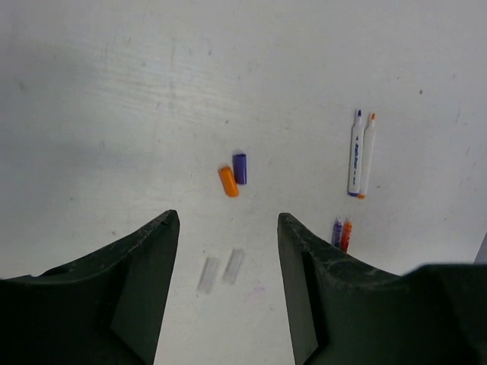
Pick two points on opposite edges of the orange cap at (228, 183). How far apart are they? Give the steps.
Physical size: about 3.3 cm
Opposite edges: (223, 167), (233, 197)
Size in the image = sqrt((233 - 223)^2 + (197 - 167)^2) = 32 px
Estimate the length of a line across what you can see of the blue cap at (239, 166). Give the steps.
Physical size: about 3.3 cm
Opposite edges: (239, 153), (239, 185)
Size in the image = 185 - 153 = 32 px
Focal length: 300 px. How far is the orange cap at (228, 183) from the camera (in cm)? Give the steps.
Depth = focal length * physical size / size in the image = 300 * 3.3 / 32 = 30.9 cm
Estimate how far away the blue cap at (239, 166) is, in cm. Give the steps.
Depth = focal length * physical size / size in the image = 300 * 3.3 / 32 = 30.9 cm
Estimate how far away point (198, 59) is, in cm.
25.8
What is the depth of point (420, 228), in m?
0.511
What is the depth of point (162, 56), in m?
0.245
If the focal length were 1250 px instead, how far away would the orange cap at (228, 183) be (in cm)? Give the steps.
Depth = focal length * physical size / size in the image = 1250 * 3.3 / 32 = 128.9 cm
